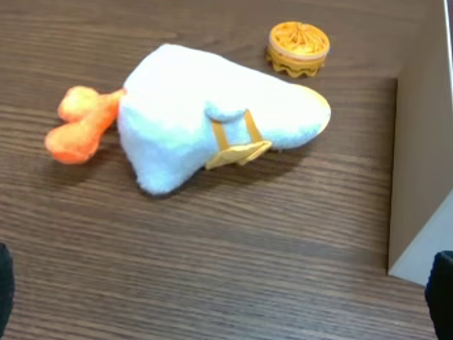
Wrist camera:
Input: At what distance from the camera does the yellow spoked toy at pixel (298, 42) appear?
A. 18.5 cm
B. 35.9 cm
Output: B. 35.9 cm
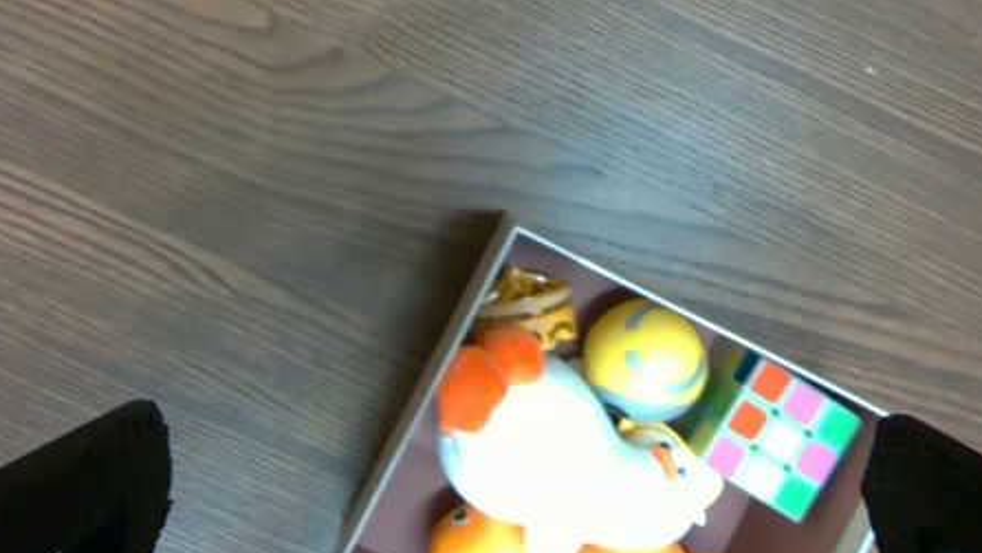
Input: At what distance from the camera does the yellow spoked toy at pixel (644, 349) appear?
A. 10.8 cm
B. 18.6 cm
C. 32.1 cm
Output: C. 32.1 cm
